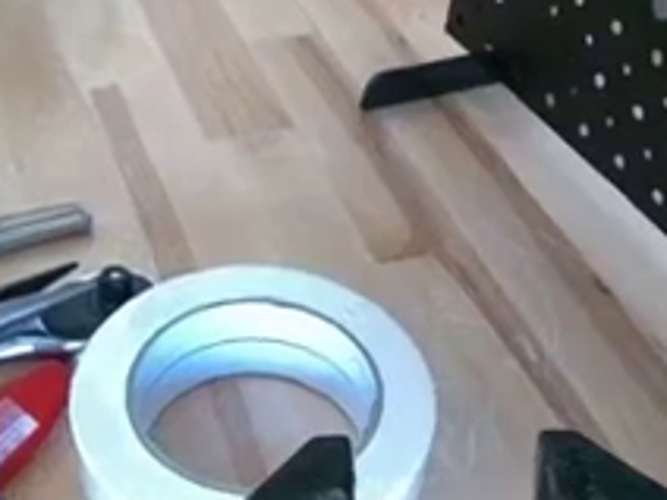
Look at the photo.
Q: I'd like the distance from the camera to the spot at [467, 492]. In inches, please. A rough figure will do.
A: Somewhere near 13 in.
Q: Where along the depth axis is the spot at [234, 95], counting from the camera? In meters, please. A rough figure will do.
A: I'd say 0.50 m.
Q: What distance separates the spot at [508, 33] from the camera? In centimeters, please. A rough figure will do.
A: It's 48 cm away.
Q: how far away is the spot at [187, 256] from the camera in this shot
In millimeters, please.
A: The spot at [187, 256] sits about 414 mm away.
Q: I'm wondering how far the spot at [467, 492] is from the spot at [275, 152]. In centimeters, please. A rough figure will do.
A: My estimate is 20 cm.
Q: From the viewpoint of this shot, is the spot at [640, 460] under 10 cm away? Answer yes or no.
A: no
